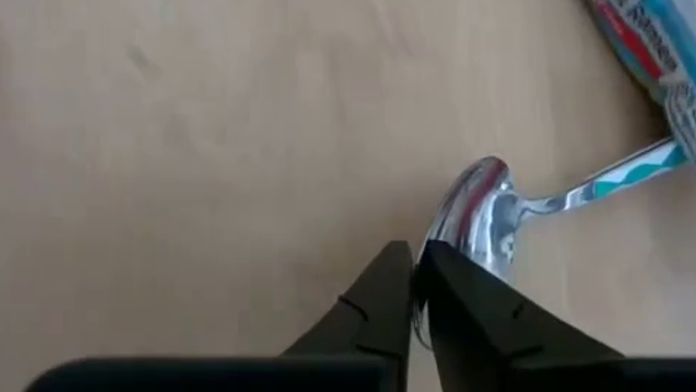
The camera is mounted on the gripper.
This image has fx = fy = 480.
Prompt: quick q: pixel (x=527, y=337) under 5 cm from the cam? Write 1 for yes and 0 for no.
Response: 0

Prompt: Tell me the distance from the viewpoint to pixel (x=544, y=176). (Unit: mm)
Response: 158 mm

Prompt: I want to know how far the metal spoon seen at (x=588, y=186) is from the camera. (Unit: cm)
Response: 15.1 cm

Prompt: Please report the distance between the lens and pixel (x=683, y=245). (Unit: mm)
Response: 184 mm

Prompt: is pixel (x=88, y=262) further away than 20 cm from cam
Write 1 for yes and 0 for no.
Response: 0

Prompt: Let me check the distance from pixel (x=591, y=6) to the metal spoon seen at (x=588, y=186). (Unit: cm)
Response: 7.4 cm

